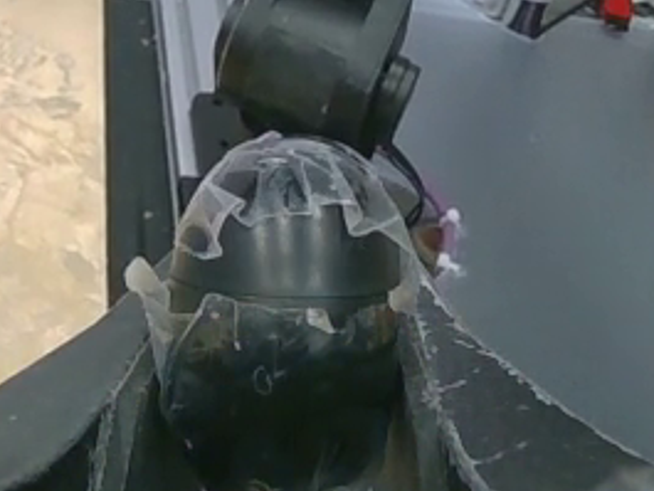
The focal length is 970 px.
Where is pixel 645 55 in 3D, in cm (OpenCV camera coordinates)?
(27.2, -16.2, 80.0)

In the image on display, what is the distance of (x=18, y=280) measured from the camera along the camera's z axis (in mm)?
445

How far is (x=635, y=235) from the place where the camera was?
59.6 centimetres

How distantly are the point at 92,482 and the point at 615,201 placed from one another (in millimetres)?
586

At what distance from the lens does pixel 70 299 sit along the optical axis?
44.5cm

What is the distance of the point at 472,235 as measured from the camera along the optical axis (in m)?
0.551

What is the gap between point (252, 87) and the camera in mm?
416

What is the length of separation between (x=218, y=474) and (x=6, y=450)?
36mm

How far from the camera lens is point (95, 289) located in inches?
17.88

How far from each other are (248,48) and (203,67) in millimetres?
207

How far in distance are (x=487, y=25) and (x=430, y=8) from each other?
0.050 meters

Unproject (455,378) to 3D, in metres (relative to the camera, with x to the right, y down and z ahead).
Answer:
(0.012, 0.013, 0.095)

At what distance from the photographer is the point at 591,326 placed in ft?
1.710

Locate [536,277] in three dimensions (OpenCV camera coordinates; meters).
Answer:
(0.116, 0.017, 0.538)

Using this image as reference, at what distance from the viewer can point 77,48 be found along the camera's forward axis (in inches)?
23.26

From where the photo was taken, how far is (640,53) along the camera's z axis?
31.55 inches

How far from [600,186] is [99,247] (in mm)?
329

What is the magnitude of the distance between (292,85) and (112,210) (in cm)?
13.8
